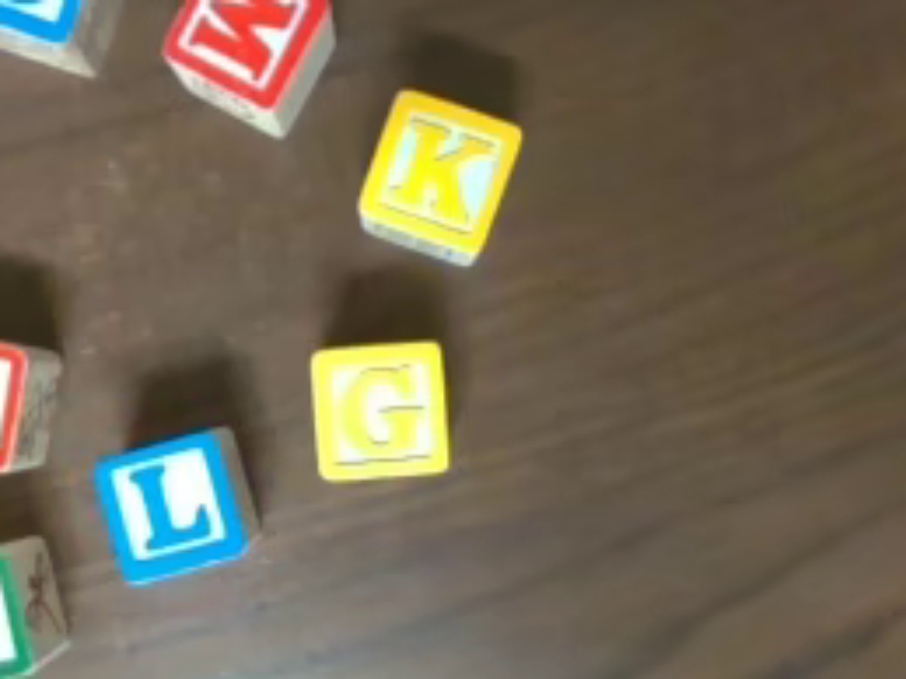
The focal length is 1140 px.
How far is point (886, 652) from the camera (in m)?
0.290
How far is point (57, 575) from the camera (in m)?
0.302
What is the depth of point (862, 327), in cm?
28.6
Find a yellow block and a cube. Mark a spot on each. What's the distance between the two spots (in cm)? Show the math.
Yellow block: pixel (376, 386), depth ≈ 26.3 cm
Cube: pixel (439, 180), depth ≈ 26.0 cm
Gap in the image plane ≈ 4.9 cm
Depth gap = 26.3 - 26.0 = 0.3 cm
Distance = √(gap in the image plane² + depth gap²) = √(4.9² + 0.3²) = 4.9 cm
